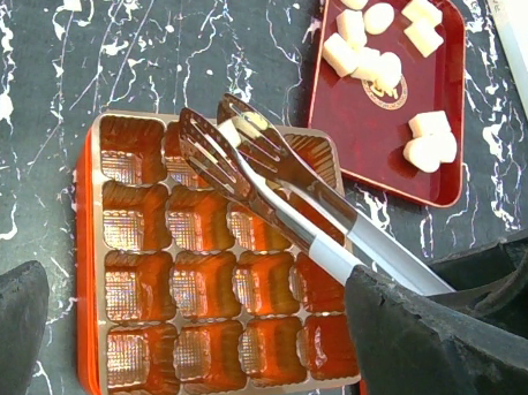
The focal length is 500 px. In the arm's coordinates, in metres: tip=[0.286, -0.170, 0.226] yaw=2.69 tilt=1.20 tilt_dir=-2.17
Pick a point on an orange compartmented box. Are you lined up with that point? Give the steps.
Orange compartmented box: pixel (210, 309)
Going straight down, the gripper lands at: (104, 317)
Offset right in the picture ≈ 0.082 m
Offset up in the picture ≈ 0.013 m
Picture right, in the arm's axes = (cos(yaw), sin(yaw)) = (cos(2.69), sin(2.69)) = (-0.900, 0.436)
Picture up, in the arm's axes = (-sin(yaw), cos(yaw)) = (-0.436, -0.900)
Move = offset right × picture right + offset up × picture up = 0.082 × (-0.900, 0.436) + 0.013 × (-0.436, -0.900) = (-0.079, 0.024) m
Goal = tip + move = (0.286, -0.170) + (-0.079, 0.024) = (0.207, -0.146) m
Distance to move = √((-0.079)² + 0.024²) = 0.083 m
Lined up (within 0.02 m)? 0.083 ≥ 0.02, so no
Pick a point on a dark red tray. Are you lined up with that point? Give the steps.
Dark red tray: pixel (363, 116)
Going straight down, the gripper lands at: (104, 317)
Offset right in the picture ≈ 0.240 m
Offset up in the picture ≈ 0.199 m
Picture right, in the arm's axes = (cos(yaw), sin(yaw)) = (cos(2.69), sin(2.69)) = (-0.900, 0.436)
Picture up, in the arm's axes = (-sin(yaw), cos(yaw)) = (-0.436, -0.900)
Move = offset right × picture right + offset up × picture up = 0.240 × (-0.900, 0.436) + 0.199 × (-0.436, -0.900) = (-0.303, -0.074) m
Goal = tip + move = (0.286, -0.170) + (-0.303, -0.074) = (-0.017, -0.244) m
Distance to move = √((-0.303)² + (-0.074)²) = 0.312 m
Lined up (within 0.02 m)? 0.312 ≥ 0.02, so no
